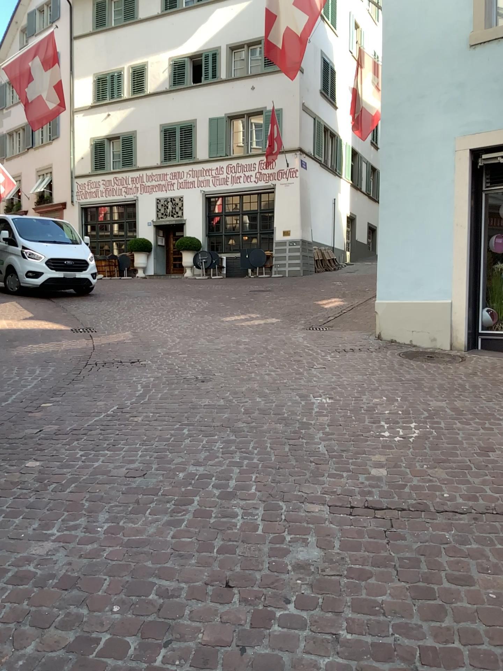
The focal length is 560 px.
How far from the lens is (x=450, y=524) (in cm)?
258

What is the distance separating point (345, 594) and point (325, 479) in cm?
102

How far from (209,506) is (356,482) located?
82 centimetres

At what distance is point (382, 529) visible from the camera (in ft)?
8.40

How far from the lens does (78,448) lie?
12.2ft

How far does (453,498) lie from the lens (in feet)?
9.30

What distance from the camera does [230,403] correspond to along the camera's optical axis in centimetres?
463

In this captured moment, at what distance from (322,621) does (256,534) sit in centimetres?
63

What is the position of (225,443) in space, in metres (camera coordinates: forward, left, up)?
(3.75, 0.18, -0.73)

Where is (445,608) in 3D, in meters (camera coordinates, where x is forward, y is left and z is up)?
(2.02, -0.70, -0.99)

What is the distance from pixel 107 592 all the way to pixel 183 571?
1.00 ft

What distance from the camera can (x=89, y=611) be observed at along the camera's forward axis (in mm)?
2066

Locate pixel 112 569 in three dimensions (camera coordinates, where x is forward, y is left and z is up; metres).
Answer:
(2.32, 0.58, -0.98)

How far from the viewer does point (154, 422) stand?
4.22 metres

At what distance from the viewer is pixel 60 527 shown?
2680 mm

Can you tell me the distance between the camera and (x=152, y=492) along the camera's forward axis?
3018 millimetres
